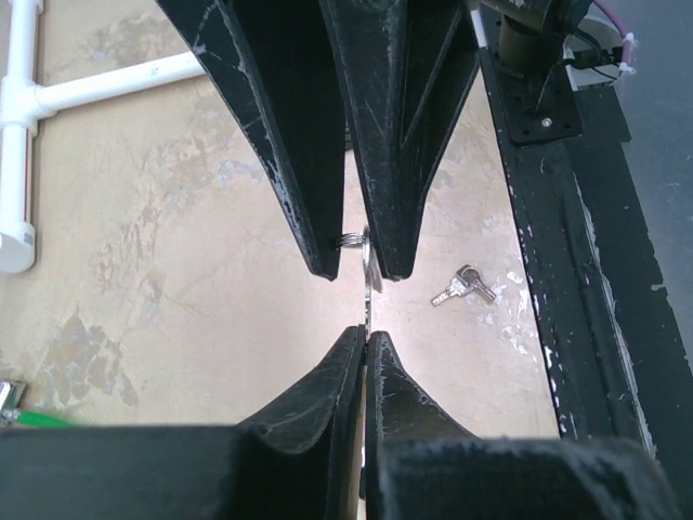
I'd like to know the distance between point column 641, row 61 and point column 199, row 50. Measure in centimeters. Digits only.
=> 49.1
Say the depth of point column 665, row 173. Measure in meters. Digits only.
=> 0.402
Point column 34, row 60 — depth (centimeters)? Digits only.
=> 59.4
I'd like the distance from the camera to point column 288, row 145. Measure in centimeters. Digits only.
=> 12.9
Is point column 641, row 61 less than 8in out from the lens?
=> nope
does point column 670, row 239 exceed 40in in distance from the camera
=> nope
